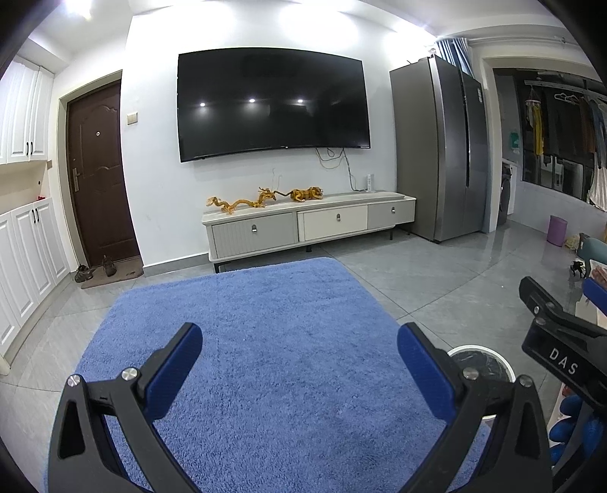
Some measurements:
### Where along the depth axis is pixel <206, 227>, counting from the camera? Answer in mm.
1400 mm

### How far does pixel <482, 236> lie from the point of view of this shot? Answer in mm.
1988 mm

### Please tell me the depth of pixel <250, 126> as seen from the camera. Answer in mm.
1465 mm

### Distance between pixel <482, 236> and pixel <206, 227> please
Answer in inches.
105.9 in

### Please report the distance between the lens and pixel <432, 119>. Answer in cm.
149.0 cm

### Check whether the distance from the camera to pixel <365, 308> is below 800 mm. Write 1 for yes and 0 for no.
1

